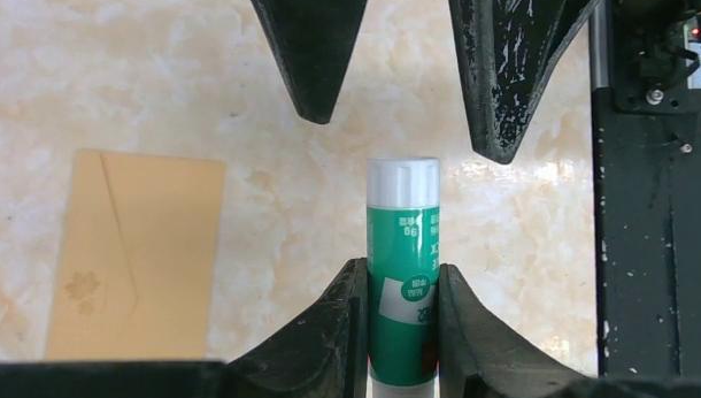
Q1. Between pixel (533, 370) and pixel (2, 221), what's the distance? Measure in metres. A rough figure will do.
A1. 0.43 m

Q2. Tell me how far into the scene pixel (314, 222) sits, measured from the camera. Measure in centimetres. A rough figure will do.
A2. 40 cm

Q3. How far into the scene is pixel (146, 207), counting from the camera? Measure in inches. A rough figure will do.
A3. 16 in

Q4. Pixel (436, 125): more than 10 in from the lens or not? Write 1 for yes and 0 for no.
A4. 1

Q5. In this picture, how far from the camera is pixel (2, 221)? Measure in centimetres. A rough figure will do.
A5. 40 cm

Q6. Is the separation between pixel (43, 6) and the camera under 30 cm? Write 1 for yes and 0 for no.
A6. 0

